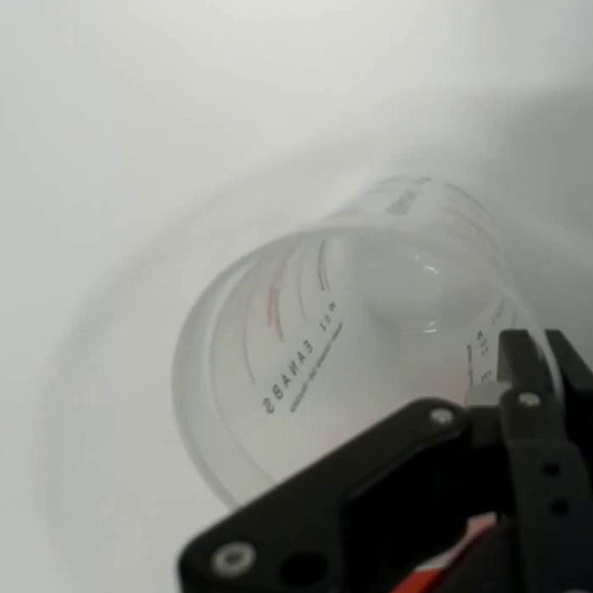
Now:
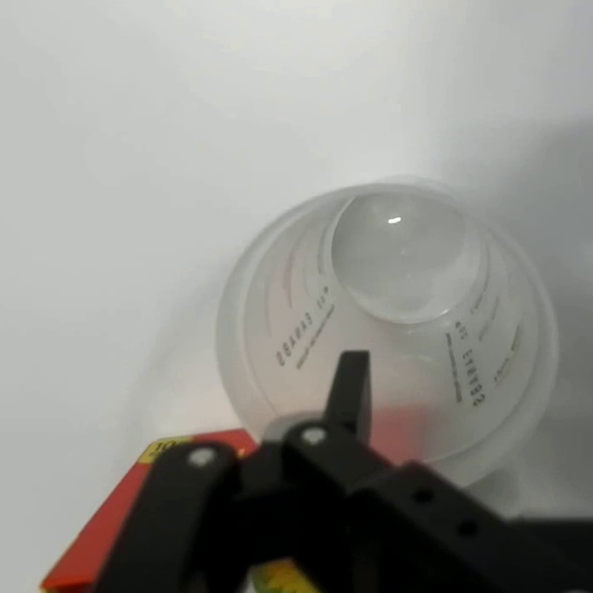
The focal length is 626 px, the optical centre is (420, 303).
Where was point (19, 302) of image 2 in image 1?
[163, 367]
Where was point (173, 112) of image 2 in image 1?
[335, 176]
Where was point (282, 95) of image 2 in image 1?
[447, 158]
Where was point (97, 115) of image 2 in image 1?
[256, 181]
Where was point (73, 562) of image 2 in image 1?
out of view
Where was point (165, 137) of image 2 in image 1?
[325, 201]
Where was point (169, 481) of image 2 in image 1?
on the gripper
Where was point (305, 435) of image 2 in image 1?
on the gripper
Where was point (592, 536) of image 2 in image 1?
on the gripper
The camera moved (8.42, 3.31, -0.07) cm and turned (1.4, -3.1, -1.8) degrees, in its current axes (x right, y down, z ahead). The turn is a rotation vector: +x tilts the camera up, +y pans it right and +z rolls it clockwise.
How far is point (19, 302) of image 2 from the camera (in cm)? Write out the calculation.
Same point in image 1: (163, 367)
Lens distortion: small
Without the rotation = (163, 367) rotated by (-1.4, 3.1, 1.8) degrees = (199, 374)
Shift in x = 199 - 19 = 180 px
Pixels from centre = 199 - 420 = -221 px
Depth = (focal length · move right - pixels from centre · move ahead) / shift = (626 · 8.42 - (-221) · (-0.07)) / 180 = (5270.92 - 15.47) / 180 = 5255.45 / 180 = 29.2 cm
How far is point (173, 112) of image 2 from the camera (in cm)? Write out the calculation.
Same point in image 1: (335, 176)
Lens distortion: small
Without the rotation = (335, 176) rotated by (-1.4, 3.1, 1.8) degrees = (373, 190)
Shift in x = 373 - 173 = 200 px
Pixels from centre = 373 - 420 = -47 px
Depth = (focal length · move right - pixels from centre · move ahead) / shift = (626 · 8.42 - (-47) · (-0.07)) / 200 = (5270.92 - 3.29) / 200 = 5267.63 / 200 = 26.3 cm
